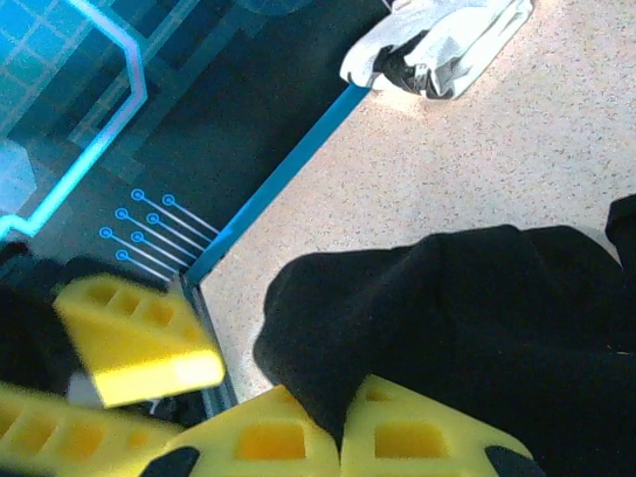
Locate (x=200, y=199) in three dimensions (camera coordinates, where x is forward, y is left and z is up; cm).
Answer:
(69.4, 17.6, 5.9)

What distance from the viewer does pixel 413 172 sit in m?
0.48

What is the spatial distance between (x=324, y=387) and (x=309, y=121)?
0.66 meters

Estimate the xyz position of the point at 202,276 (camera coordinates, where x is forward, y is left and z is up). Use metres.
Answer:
(0.703, 0.174, -0.057)

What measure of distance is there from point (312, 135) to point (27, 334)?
55.8 cm

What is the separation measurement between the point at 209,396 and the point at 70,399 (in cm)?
34.9

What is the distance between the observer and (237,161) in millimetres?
689

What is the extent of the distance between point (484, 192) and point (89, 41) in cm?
48.9

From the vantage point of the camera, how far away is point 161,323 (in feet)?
0.56

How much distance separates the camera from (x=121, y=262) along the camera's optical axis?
0.69 meters

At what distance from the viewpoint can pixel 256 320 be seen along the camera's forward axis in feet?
1.74

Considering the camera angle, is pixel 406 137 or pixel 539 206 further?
pixel 406 137

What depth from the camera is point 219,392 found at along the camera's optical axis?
51.3cm

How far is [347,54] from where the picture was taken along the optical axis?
0.64m

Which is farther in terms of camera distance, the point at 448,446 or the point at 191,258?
the point at 191,258

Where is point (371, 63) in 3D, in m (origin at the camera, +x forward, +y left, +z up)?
(0.578, -0.068, 0.224)

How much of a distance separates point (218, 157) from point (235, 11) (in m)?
0.20

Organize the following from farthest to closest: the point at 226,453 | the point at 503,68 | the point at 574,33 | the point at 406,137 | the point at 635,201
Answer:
1. the point at 406,137
2. the point at 503,68
3. the point at 574,33
4. the point at 635,201
5. the point at 226,453

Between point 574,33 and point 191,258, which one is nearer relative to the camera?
point 574,33

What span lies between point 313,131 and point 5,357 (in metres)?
0.57

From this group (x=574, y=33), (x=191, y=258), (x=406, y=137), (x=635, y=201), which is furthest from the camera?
(x=191, y=258)

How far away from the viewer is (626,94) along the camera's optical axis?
0.36 metres

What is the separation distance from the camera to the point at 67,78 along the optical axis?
1.833 feet
